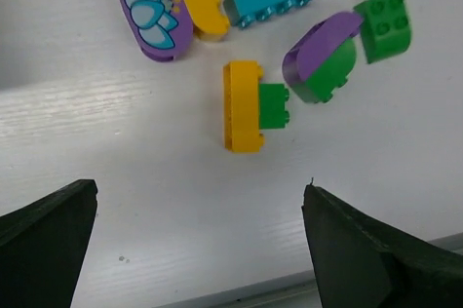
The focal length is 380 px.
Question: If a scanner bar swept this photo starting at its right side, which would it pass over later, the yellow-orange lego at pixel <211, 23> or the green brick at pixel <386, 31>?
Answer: The yellow-orange lego.

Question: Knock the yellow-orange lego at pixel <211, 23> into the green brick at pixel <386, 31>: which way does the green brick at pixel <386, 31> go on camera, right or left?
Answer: Right.

